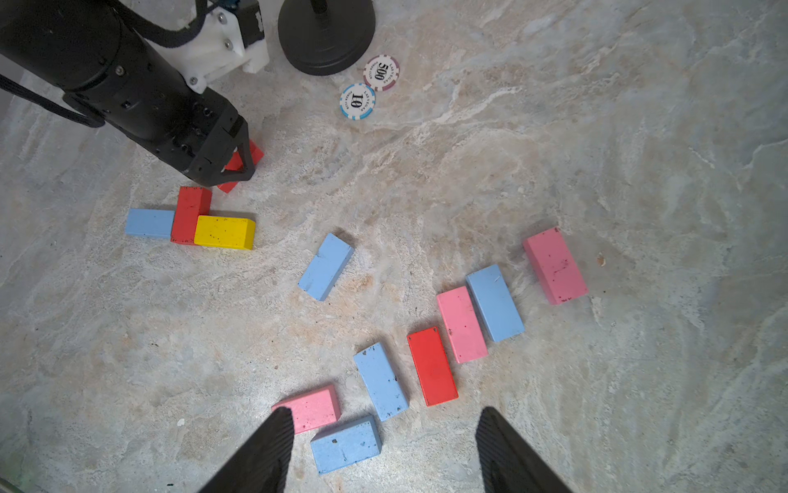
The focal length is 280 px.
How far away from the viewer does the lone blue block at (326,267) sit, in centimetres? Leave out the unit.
27.6
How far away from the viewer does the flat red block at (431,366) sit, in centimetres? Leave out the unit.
25.1
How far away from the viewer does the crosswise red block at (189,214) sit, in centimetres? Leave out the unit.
30.8
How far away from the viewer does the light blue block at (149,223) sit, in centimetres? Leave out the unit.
31.4
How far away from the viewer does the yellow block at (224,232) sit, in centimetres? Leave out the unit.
29.8
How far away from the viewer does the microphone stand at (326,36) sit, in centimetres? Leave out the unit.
30.7
